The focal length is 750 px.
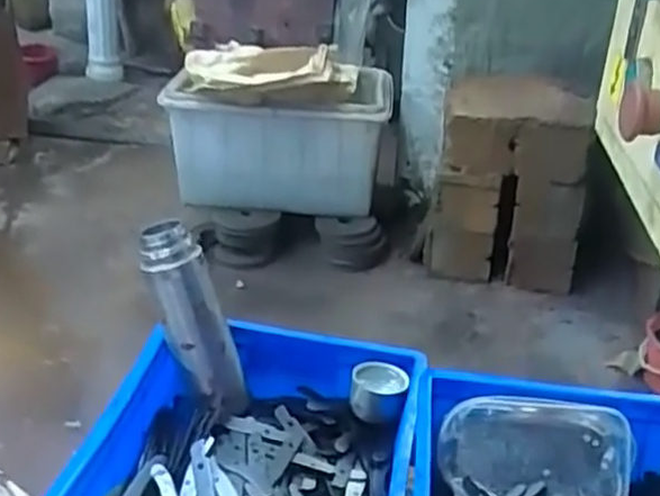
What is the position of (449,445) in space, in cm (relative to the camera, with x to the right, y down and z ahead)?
(12.6, 20.8, 77.2)

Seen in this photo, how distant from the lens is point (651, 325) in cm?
197.9

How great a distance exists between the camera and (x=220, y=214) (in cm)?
240.5

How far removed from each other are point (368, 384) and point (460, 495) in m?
0.152

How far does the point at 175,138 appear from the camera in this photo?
2.330 meters

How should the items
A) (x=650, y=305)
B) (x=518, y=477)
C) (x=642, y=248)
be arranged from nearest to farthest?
1. (x=518, y=477)
2. (x=650, y=305)
3. (x=642, y=248)

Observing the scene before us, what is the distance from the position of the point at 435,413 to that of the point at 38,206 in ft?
7.630

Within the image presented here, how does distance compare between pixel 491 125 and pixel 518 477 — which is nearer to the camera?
pixel 518 477

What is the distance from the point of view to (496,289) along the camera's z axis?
2344mm

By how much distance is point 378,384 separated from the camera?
822 millimetres

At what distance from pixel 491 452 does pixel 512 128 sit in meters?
1.542

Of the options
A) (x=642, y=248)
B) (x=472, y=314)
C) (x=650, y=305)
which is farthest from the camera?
(x=642, y=248)

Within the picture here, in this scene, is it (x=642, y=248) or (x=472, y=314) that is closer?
(x=472, y=314)

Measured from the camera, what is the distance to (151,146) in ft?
9.421

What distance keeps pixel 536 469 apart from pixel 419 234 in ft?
5.459

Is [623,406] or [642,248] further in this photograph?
[642,248]

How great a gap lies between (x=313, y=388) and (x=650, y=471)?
1.266 feet

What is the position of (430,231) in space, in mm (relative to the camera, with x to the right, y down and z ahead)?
(319, -53, 2346)

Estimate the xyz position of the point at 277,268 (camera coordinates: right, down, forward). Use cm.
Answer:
(-17.0, 6.8, 245.7)

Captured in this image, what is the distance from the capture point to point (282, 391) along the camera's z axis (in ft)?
2.847

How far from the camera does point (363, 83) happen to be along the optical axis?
8.582 ft

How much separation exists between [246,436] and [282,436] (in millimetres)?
37

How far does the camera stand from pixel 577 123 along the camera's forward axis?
2.044 m
